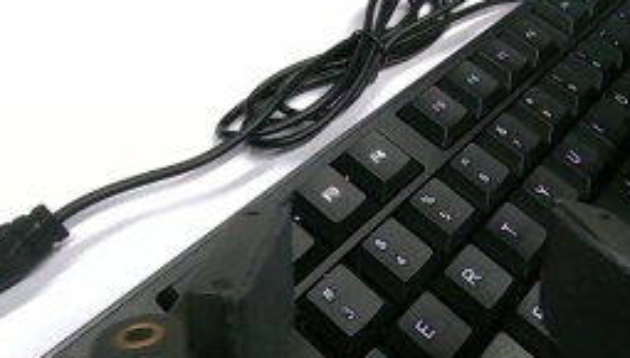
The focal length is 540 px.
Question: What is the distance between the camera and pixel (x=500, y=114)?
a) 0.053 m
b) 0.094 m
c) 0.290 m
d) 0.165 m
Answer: d

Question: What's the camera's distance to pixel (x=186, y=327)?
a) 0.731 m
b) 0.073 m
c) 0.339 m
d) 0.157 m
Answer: b

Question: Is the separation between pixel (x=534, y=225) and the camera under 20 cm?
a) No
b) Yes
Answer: b

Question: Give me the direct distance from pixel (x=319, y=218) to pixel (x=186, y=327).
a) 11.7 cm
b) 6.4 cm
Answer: b

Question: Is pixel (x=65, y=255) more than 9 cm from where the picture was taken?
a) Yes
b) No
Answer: a

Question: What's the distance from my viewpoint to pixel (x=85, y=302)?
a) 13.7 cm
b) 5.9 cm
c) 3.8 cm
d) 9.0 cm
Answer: a

